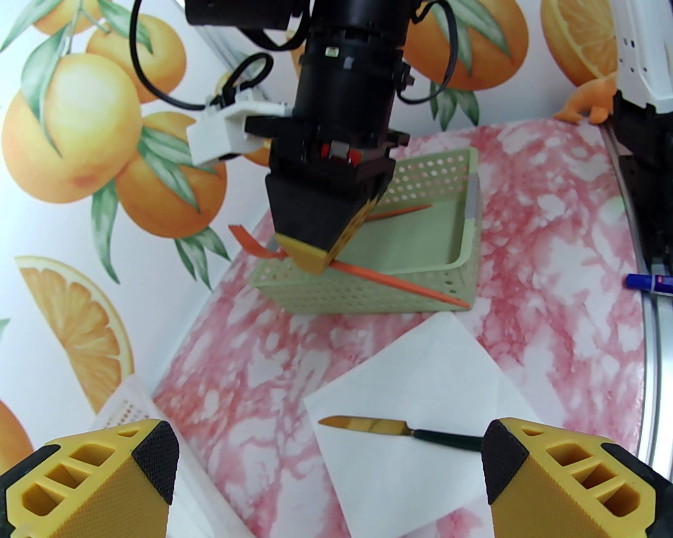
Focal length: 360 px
Operator: So how far away from us is the spot at (479, 231) in this picture? Round it.
Robot: 15 inches
Operator: What's the distance to the spot at (291, 485) from the camera position? Round it.
Robot: 13 inches
Operator: Which is the far one, the spot at (108, 103) or the spot at (504, 352)?
Robot: the spot at (108, 103)
